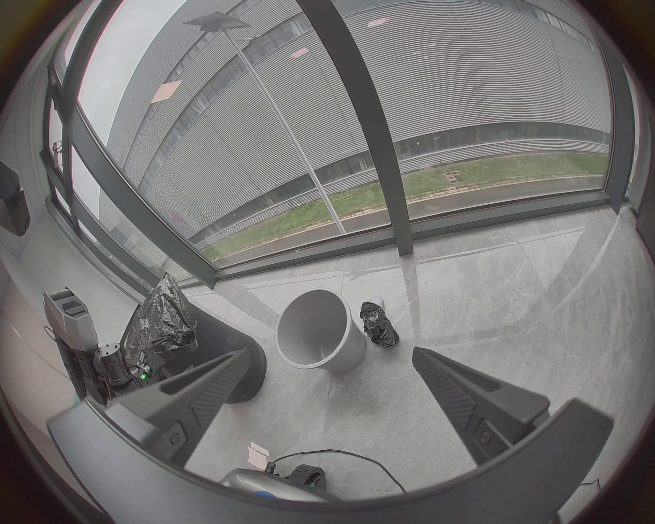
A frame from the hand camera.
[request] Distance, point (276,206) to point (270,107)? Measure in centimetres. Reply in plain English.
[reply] The actual distance between point (276,206) and point (270,107) is close to 43.8 cm.
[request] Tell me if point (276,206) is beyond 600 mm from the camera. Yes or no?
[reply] yes
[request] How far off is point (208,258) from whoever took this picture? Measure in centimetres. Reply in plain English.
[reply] The camera is separated from point (208,258) by 129.2 cm.
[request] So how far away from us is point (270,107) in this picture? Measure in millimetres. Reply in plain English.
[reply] The depth of point (270,107) is 477 mm.
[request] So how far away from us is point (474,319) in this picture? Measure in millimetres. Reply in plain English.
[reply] Relative to the camera, point (474,319) sits at a depth of 450 mm.
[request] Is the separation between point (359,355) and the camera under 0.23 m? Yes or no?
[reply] no
